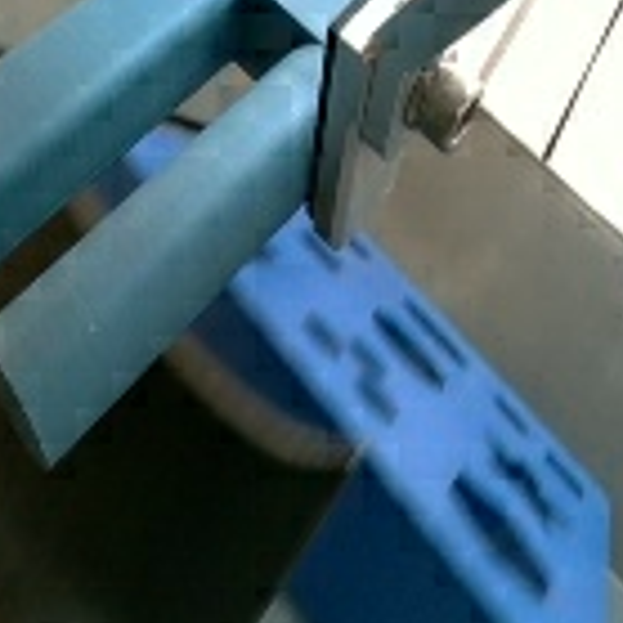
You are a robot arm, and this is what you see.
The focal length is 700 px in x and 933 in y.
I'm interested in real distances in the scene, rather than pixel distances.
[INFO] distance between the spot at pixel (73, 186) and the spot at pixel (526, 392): 0.47 meters.
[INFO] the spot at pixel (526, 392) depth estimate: 0.55 meters.
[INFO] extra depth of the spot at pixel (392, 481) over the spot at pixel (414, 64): 0.12 meters.
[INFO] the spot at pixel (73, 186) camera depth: 0.12 meters.
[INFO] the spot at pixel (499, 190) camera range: 0.57 meters.
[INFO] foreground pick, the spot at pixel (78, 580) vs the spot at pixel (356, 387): The spot at pixel (78, 580).
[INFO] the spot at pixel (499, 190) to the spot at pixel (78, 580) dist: 0.46 meters.
